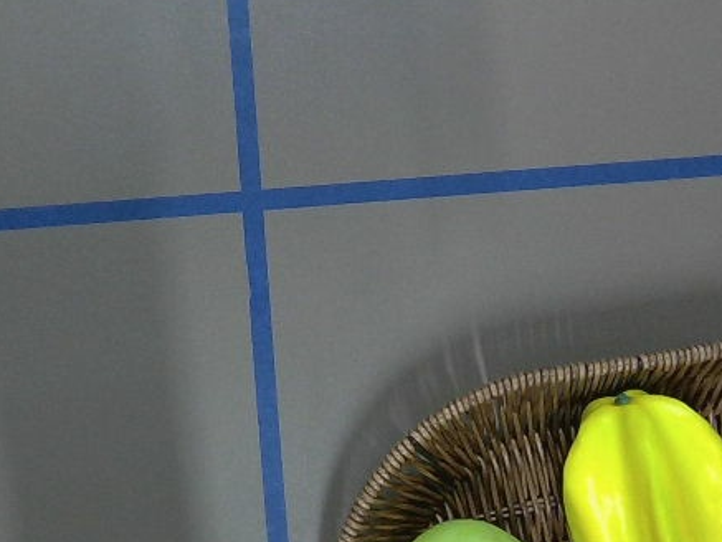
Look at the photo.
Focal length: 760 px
> Less than 10 centimeters from the camera: is that where the surface at column 562, row 450 is? Answer yes or no.
no
> Give me the range from the camera to the surface at column 209, row 171. (in centimeters)
It's roughly 36.4 centimeters from the lens.
> depth of the surface at column 129, row 28
(in centimeters)
The depth is 36.1 centimeters.
